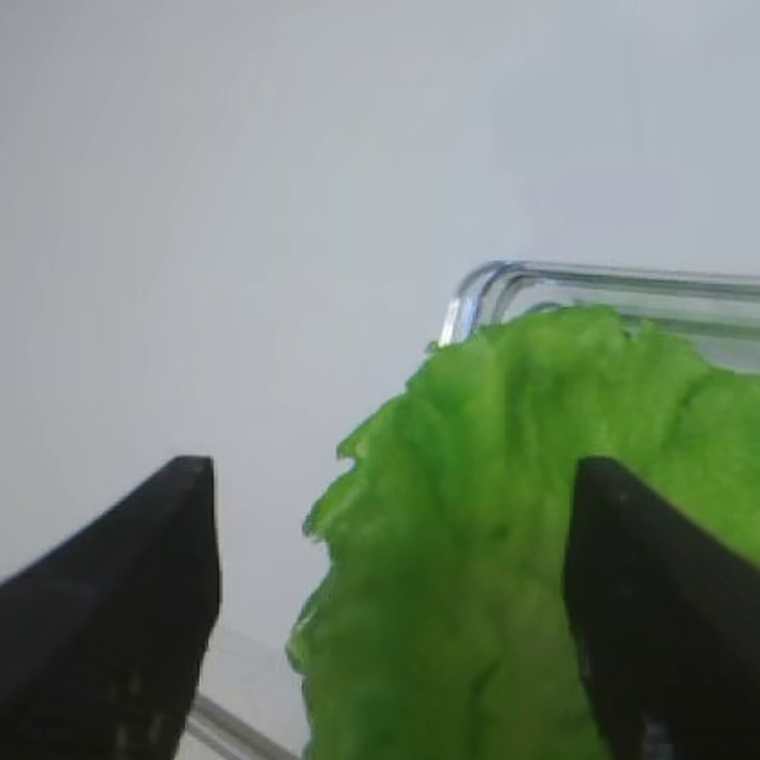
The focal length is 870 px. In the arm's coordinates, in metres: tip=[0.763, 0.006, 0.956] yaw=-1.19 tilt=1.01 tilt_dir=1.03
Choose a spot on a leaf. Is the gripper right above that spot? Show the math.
Leaf: at (512, 496)
Where the gripper would land: (742, 584)
Offset right in the image: about -0.008 m
Offset up in the image: about 0.011 m
Image right, in the arm's axes = (cos(yaw), sin(yaw)) = (cos(-1.19), sin(-1.19)) = (0.372, -0.928)
Image up, in the arm's axes = (-sin(yaw), cos(yaw)) = (0.928, 0.372)
Move = offset right * image right + offset up * image up = -0.008 * (0.372, -0.928) + 0.011 * (0.928, 0.372) = (0.007, 0.012) m
Target = tip + move = (0.763, 0.006) + (0.007, 0.012) = (0.770, 0.018) m
Distance to move = sqrt(0.007^2 + 0.012^2) = 0.014 m
Lined up (within 0.02 m)? 0.014 < 0.02, so yes
